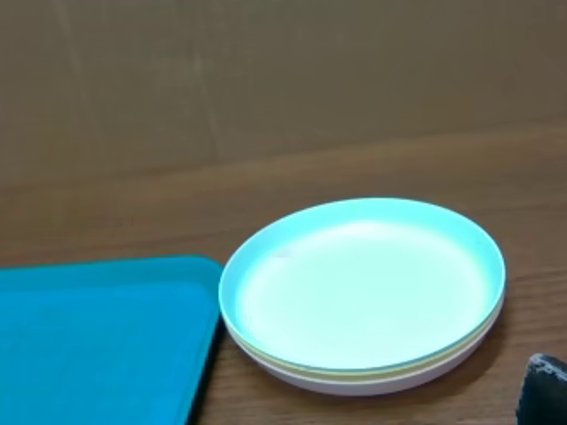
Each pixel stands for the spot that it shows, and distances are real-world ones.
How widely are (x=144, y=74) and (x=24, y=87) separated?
0.494 ft

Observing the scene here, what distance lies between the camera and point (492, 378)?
315 mm

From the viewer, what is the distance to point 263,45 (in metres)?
0.577

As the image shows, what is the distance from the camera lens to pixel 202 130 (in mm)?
631

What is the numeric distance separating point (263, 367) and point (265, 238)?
0.391 feet

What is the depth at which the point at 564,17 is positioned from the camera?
0.537 m

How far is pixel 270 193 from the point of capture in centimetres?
55.4

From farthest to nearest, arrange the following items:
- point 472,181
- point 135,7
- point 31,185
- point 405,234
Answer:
1. point 31,185
2. point 135,7
3. point 472,181
4. point 405,234

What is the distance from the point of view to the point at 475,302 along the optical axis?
350 millimetres

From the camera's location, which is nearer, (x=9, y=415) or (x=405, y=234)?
(x=9, y=415)

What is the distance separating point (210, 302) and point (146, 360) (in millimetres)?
65

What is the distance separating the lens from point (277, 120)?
616mm

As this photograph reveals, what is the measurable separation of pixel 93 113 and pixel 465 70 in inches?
16.37

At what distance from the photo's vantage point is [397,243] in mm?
420

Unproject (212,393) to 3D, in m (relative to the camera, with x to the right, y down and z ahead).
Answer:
(-0.043, 0.109, 0.340)

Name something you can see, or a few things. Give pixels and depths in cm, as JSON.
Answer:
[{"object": "plates", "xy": [364, 294], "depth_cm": 38.1}]

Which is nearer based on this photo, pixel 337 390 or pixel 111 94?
pixel 337 390

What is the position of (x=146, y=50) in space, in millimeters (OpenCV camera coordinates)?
(-151, -178, 592)
